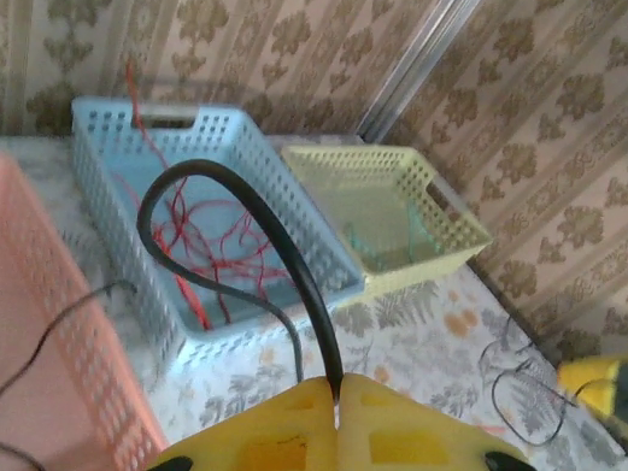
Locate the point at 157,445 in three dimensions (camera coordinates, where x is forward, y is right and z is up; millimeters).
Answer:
(299, -99, -132)

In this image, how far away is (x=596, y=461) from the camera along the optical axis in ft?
1.963

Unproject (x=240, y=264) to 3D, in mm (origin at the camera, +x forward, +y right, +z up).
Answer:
(533, -83, -33)

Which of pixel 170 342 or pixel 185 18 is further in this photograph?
pixel 185 18

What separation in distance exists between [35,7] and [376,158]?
1.545 feet

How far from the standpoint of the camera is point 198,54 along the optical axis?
596 mm

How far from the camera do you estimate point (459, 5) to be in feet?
2.480

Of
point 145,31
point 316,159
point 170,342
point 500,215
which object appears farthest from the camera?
point 500,215

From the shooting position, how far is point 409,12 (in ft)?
2.462

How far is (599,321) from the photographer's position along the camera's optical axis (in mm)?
700

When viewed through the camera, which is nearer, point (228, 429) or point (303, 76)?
point (228, 429)

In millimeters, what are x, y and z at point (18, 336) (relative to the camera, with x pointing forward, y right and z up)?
(377, -233, -80)

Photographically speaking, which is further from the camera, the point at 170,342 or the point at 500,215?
the point at 500,215

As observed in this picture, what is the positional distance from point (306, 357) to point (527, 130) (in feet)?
1.686

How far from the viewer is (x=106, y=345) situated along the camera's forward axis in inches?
12.95

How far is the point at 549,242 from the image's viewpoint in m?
0.737

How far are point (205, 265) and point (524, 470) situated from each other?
47.6 cm

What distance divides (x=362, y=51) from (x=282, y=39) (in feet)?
0.552

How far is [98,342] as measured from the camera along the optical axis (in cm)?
33.7

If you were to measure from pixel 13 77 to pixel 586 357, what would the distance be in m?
0.852

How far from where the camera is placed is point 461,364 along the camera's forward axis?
23.75 inches

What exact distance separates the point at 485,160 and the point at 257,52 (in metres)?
0.419

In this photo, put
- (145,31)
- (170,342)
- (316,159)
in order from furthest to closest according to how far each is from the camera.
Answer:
(316,159) > (145,31) > (170,342)
